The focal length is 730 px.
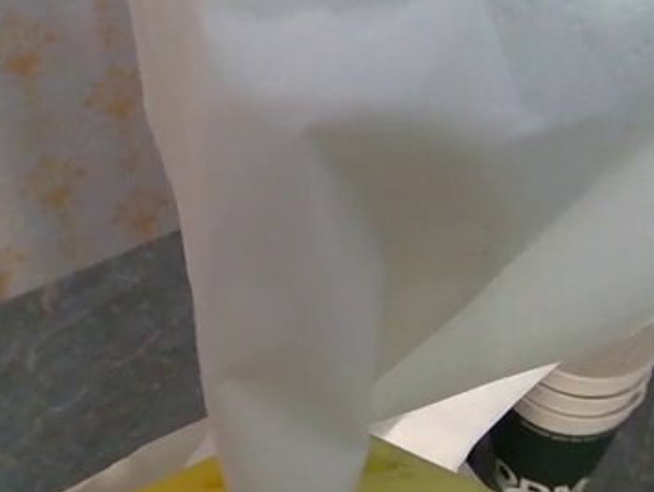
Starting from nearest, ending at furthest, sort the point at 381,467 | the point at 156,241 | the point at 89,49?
the point at 381,467, the point at 89,49, the point at 156,241

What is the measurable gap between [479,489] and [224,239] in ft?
0.12

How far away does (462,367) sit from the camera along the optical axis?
0.10 metres

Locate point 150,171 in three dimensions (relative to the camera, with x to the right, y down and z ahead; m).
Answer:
(-0.166, -0.070, 0.674)

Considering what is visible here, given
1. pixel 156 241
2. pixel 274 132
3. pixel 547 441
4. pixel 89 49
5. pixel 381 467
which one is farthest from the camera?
pixel 156 241

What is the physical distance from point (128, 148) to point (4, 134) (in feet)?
0.36

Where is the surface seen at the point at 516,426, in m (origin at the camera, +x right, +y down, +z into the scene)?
(0.113, 0.107, 0.446)

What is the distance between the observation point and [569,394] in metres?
0.40

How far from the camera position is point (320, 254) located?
0.199 ft

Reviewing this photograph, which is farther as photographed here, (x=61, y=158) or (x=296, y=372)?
(x=61, y=158)

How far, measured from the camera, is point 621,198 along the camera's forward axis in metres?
0.08

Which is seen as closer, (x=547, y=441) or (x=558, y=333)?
(x=558, y=333)

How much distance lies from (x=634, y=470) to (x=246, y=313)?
0.52 metres

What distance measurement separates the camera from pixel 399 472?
80 mm

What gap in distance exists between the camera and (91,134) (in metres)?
0.62

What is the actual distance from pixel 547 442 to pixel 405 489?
1.288ft

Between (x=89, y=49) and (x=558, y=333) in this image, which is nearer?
(x=558, y=333)

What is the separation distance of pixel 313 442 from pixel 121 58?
1.938 ft

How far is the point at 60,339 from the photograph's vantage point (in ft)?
1.99

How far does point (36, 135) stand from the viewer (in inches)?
23.16

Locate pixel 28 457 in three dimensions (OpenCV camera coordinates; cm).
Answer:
(-21.2, 15.0, 51.7)

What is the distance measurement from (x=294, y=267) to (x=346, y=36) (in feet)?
0.07

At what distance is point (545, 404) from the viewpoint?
1.353 feet
